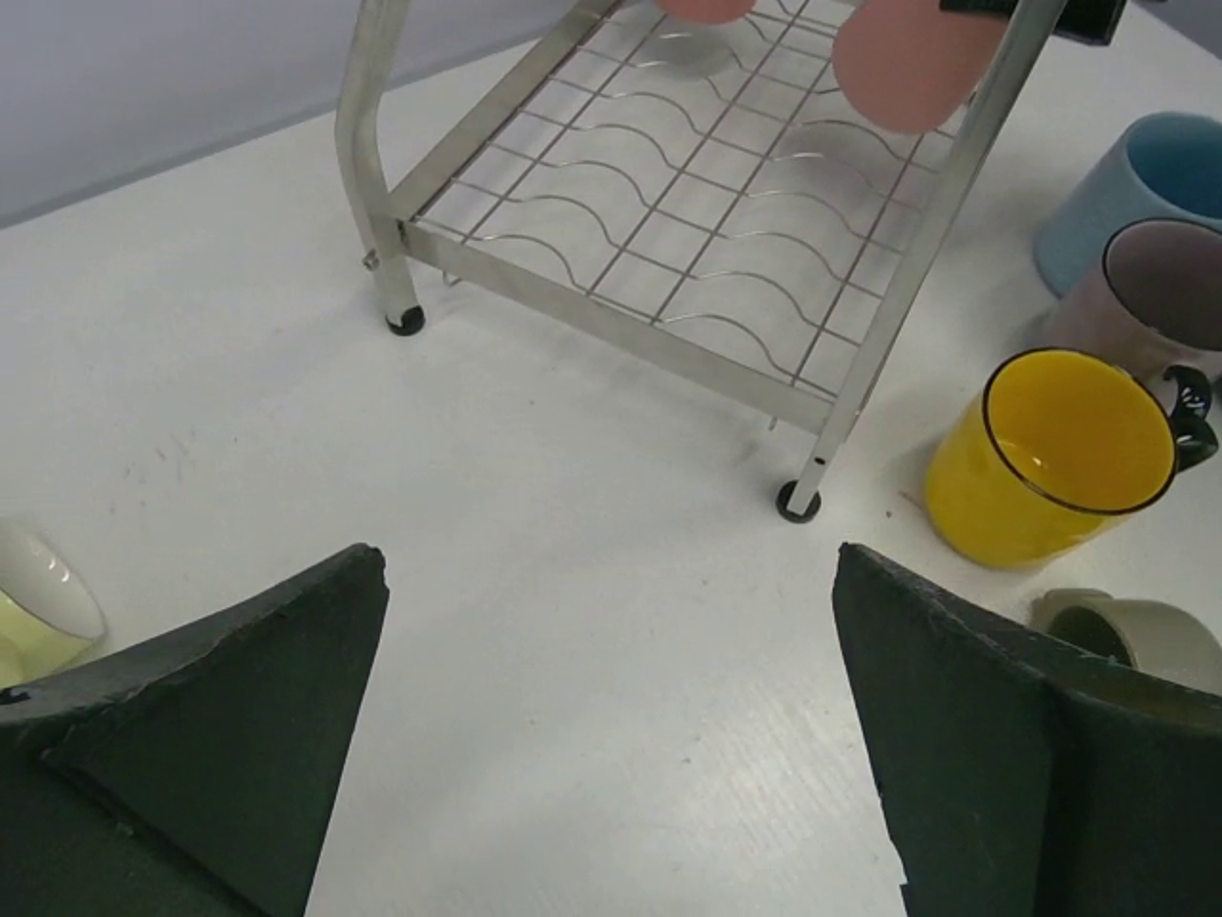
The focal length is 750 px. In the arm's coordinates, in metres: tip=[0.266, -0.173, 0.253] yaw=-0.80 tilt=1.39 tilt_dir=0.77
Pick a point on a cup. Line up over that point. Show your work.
Cup: at (1121, 316)
Where the gripper would land: (601, 749)
Offset right in the picture ~ 0.257 m
Offset up in the picture ~ 0.196 m
Picture right, in the arm's axes = (cos(yaw), sin(yaw)) = (cos(-0.80), sin(-0.80)) = (0.697, -0.717)
Picture up, in the arm's axes = (-sin(yaw), cos(yaw)) = (0.717, 0.697)
Move = offset right * picture right + offset up * picture up = 0.257 * (0.697, -0.717) + 0.196 * (0.717, 0.697) = (0.320, -0.048) m
Goal = tip + move = (0.266, -0.173) + (0.320, -0.048) = (0.586, -0.221) m
Distance to move = sqrt(0.320**2 + (-0.048)**2) = 0.324 m
Lined up before moving (within 0.02 m)? 0.324 >= 0.02, so no
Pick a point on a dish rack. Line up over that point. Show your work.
Dish rack: at (673, 186)
Where the gripper would land: (601, 749)
Offset right in the picture ~ 0.043 m
Offset up in the picture ~ 0.374 m
Picture right, in the arm's axes = (cos(yaw), sin(yaw)) = (cos(-0.80), sin(-0.80)) = (0.697, -0.717)
Picture up, in the arm's axes = (-sin(yaw), cos(yaw)) = (0.717, 0.697)
Move = offset right * picture right + offset up * picture up = 0.043 * (0.697, -0.717) + 0.374 * (0.717, 0.697) = (0.298, 0.230) m
Goal = tip + move = (0.266, -0.173) + (0.298, 0.230) = (0.564, 0.057) m
Distance to move = sqrt(0.298**2 + 0.230**2) = 0.376 m
Lined up before moving (within 0.02 m)? 0.376 >= 0.02, so no
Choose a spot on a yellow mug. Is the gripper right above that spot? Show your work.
Yellow mug: at (1062, 449)
Where the gripper would land: (601, 749)
Offset right in the picture ~ 0.244 m
Offset up in the picture ~ 0.149 m
Picture right, in the arm's axes = (cos(yaw), sin(yaw)) = (cos(-0.80), sin(-0.80)) = (0.697, -0.717)
Picture up, in the arm's axes = (-sin(yaw), cos(yaw)) = (0.717, 0.697)
Move = offset right * picture right + offset up * picture up = 0.244 * (0.697, -0.717) + 0.149 * (0.717, 0.697) = (0.277, -0.071) m
Goal = tip + move = (0.266, -0.173) + (0.277, -0.071) = (0.543, -0.244) m
Distance to move = sqrt(0.277**2 + (-0.071)**2) = 0.286 m
Lined up (within 0.02 m)? 0.286 >= 0.02, so no
